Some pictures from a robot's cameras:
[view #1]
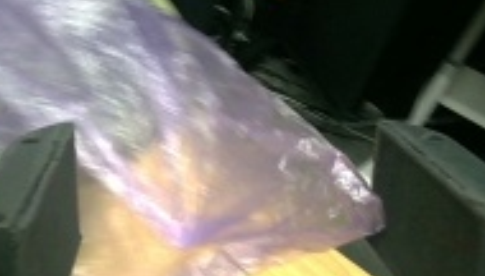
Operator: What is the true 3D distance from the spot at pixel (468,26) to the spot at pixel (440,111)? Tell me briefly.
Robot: Roughly 0.38 m in a straight line.
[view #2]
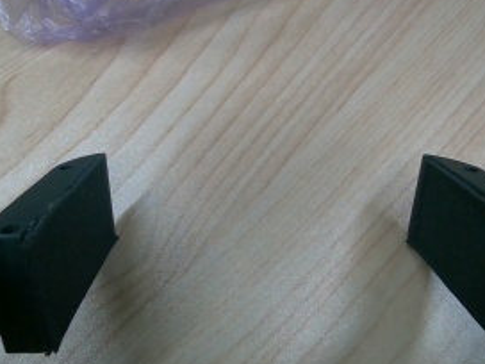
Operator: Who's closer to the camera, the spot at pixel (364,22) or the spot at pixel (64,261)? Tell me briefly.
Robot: the spot at pixel (64,261)
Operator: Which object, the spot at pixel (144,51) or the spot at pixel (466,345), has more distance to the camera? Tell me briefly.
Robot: Farther: the spot at pixel (144,51)
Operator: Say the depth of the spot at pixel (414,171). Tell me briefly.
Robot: Roughly 0.11 m.
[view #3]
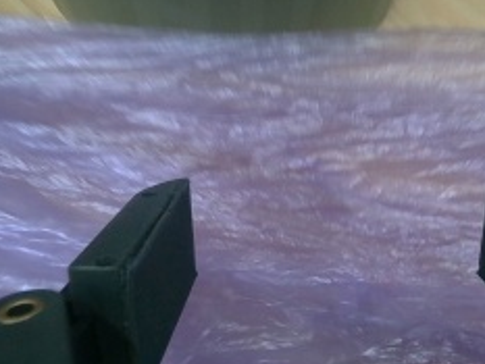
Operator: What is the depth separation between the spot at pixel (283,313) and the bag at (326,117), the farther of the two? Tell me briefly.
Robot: Roughly 0.04 m farther from the camera.
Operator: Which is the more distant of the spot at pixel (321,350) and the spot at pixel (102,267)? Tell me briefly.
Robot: Looks like the spot at pixel (321,350).
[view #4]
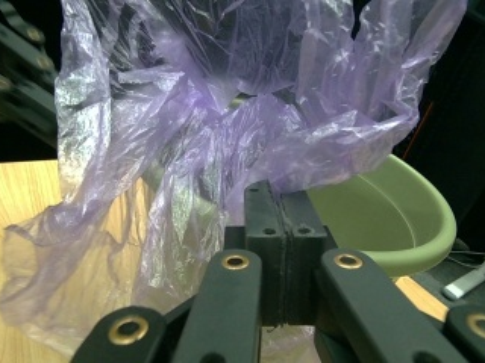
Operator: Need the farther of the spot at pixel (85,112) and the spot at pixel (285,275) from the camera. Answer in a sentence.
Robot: It would be the spot at pixel (85,112).
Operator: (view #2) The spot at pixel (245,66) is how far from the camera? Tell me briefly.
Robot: Roughly 0.13 m.
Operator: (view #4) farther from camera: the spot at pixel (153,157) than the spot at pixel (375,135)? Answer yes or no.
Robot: yes
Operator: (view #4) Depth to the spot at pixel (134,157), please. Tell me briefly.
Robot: Estimated at 0.17 m.
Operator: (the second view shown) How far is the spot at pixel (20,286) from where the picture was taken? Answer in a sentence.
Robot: That's 0.06 m.
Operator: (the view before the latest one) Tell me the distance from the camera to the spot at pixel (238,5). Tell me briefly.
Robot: 0.16 m.
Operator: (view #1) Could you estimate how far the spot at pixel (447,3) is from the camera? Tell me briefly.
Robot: Looks like 1.73 m.
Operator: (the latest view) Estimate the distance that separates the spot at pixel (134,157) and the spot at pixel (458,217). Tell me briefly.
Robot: Roughly 1.75 m.
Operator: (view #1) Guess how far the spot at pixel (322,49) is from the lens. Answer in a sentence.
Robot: It's 1.93 m away.
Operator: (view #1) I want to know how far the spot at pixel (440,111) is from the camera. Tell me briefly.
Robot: Around 2.04 m.
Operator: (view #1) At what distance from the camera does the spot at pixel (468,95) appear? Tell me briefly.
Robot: Roughly 1.85 m from the viewpoint.
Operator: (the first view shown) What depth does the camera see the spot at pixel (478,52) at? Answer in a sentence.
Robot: Its depth is about 1.90 m.
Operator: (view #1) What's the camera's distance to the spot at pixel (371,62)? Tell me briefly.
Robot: Close to 1.71 m.
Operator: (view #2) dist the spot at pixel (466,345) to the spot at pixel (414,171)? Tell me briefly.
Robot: About 0.05 m, straight-line.
